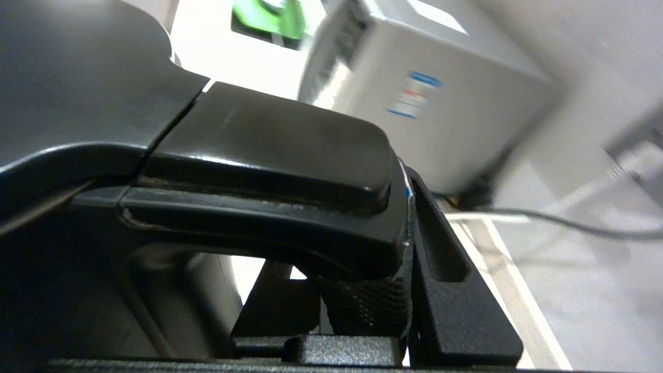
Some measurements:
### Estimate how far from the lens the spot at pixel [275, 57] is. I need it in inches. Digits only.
31.5

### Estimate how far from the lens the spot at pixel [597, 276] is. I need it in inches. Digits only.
18.5

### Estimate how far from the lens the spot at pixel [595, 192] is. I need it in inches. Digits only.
18.9

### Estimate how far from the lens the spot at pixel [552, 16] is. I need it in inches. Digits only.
22.1

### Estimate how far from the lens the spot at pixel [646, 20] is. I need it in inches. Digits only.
17.2

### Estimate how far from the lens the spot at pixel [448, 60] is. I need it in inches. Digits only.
16.6

